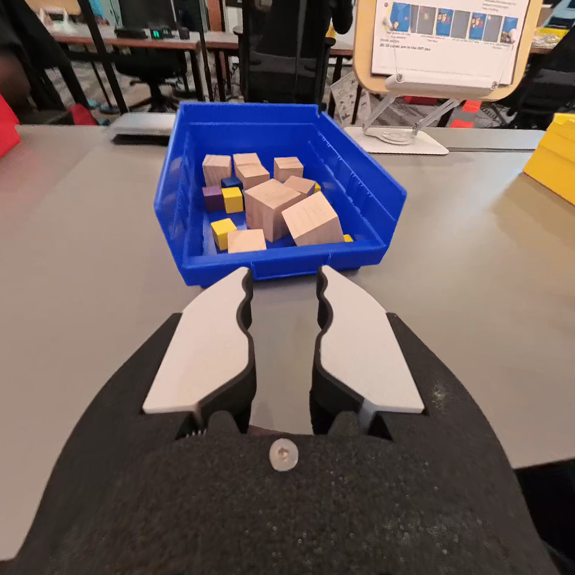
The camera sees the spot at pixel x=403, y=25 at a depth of 411 mm.
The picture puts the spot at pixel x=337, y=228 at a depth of 256 mm.
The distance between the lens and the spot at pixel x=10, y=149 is 493 mm.
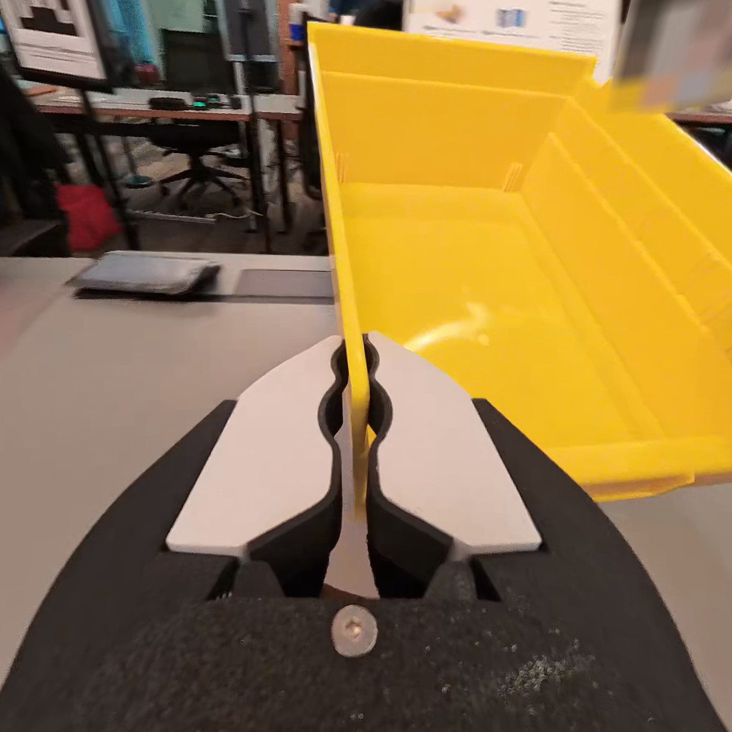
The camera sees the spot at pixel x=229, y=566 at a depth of 60 mm.
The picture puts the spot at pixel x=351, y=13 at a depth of 2505 mm.
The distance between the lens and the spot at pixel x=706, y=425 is 205 mm.
